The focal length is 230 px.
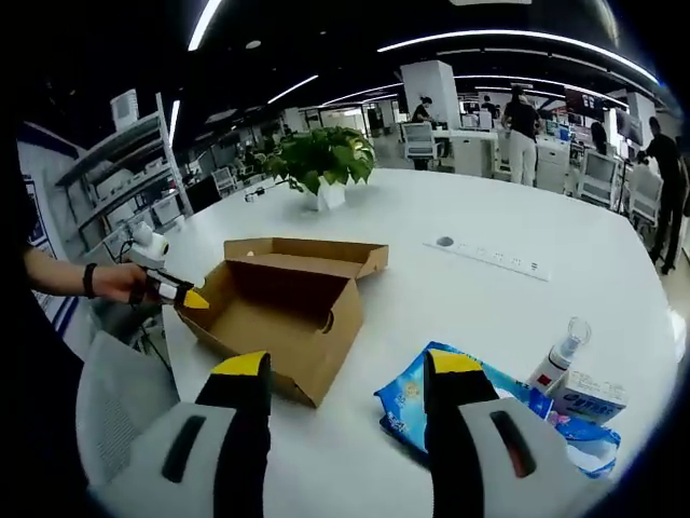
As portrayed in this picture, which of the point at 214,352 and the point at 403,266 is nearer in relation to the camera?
the point at 214,352

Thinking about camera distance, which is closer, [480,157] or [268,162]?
[268,162]

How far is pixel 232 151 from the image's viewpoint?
5249 millimetres

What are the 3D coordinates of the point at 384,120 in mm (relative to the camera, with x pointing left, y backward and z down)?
(-1024, -5263, -3612)

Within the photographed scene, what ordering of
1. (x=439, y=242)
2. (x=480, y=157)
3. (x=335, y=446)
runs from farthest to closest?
(x=480, y=157) → (x=439, y=242) → (x=335, y=446)

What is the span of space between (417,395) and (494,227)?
46.8 centimetres

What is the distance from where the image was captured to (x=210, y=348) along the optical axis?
329 millimetres

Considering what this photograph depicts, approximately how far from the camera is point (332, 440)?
193 millimetres

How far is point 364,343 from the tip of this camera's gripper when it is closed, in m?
0.193

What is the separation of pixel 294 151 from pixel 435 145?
111.48 inches

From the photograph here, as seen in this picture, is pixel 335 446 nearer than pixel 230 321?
Yes

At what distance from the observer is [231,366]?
88mm

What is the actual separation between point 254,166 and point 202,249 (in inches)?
221.03

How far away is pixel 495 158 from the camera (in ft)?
7.597

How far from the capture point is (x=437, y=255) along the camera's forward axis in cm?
44.4

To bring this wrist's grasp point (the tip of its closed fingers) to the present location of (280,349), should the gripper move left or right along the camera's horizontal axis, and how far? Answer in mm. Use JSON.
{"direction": "left", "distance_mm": 111}

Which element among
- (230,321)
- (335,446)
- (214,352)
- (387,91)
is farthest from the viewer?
(387,91)

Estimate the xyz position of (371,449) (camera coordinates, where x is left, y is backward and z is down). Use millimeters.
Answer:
(-27, -177, 209)

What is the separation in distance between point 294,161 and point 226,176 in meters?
5.242

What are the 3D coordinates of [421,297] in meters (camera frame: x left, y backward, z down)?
(-0.124, -0.358, 0.069)

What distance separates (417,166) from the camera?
3.368 m

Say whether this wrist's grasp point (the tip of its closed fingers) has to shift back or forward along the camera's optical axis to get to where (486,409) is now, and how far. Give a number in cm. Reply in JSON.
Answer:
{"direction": "back", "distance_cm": 7.8}

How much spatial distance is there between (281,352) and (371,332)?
0.454 ft

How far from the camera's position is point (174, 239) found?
104.3 centimetres

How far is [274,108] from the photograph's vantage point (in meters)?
5.253

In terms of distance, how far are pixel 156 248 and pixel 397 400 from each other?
42.8 centimetres

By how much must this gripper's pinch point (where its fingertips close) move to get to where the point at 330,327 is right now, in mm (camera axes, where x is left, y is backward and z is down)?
(29, -118, 25)
